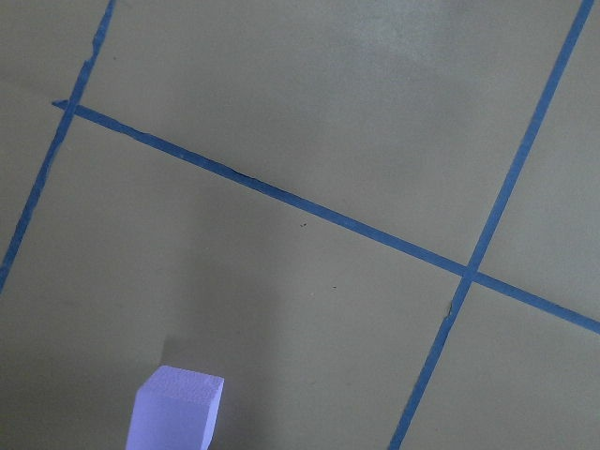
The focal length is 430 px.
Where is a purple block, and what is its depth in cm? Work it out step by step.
Position in the image: (173, 417)
Edge pixels: (134, 405), (215, 421)
Size in the image = √((215 - 134)² + (421 - 405)²) = 83 px
Actual size ≈ 6.7 cm
Depth = focal length × actual size / size in the image = 430 × 6.7 / 83 = 34.7 cm
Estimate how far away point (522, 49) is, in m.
0.395
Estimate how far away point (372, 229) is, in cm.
40.0
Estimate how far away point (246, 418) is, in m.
0.406
